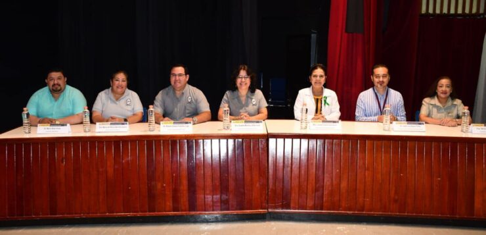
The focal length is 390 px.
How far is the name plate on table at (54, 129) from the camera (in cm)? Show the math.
Edges: (36, 129), (71, 128)
Physical size ~ 22.3 cm
Size in pixels = sqrt((71 - 36)**2 + (129 - 128)**2) = 35 px
Depth = focal length * physical size / size in pixels = 390 * 22.3 / 35 = 248.5 cm
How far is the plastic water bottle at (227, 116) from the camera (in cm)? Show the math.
Edges: (226, 103), (226, 130)
Physical size ~ 18.5 cm
Size in pixels = 130 - 103 = 27 px
Depth = focal length * physical size / size in pixels = 390 * 18.5 / 27 = 267.2 cm
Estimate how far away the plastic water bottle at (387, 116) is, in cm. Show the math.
Edges: (387, 104), (386, 130)
Physical size ~ 17.9 cm
Size in pixels = sqrt((387 - 386)**2 + (130 - 104)**2) = 26 px
Depth = focal length * physical size / size in pixels = 390 * 17.9 / 26 = 268.5 cm
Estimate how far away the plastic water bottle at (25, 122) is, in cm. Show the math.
Edges: (24, 107), (27, 133)
Physical size ~ 17.5 cm
Size in pixels = sqrt((27 - 24)**2 + (133 - 107)**2) = 26 px
Depth = focal length * physical size / size in pixels = 390 * 17.5 / 26 = 262.5 cm
